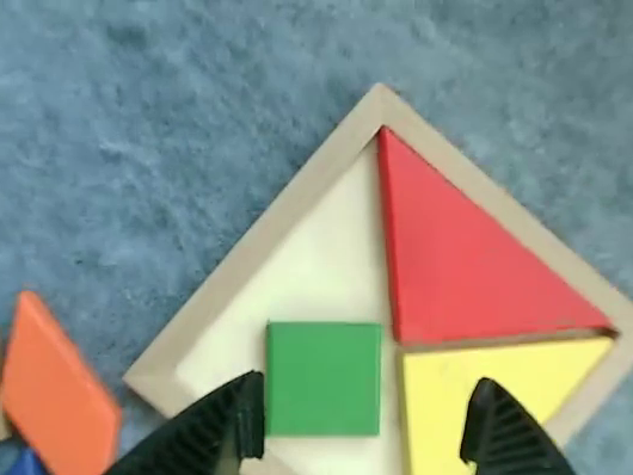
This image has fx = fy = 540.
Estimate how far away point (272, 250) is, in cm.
16.5
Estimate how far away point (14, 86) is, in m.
0.168
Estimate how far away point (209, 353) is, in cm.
17.0
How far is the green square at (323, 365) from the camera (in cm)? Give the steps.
Actual span ≈ 3.5 cm
Edge pixels: (323, 321), (323, 436)
Apparent span = 436 - 321 = 115 px
Distance = focal length · actual span / apparent span = 540 · 3.5 / 115 = 16.4 cm
